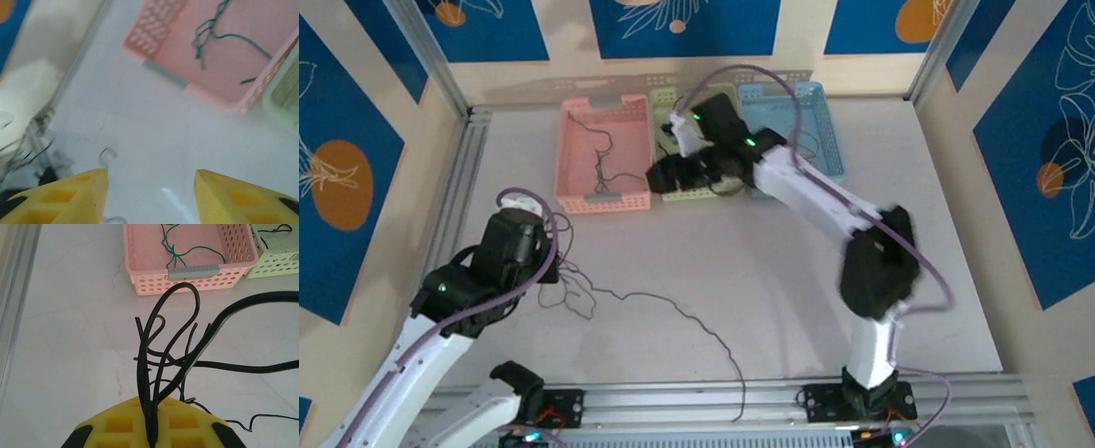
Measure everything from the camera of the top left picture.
The straight-line distance between the gripper tips and the pink basket near (149, 28) is 28 cm.
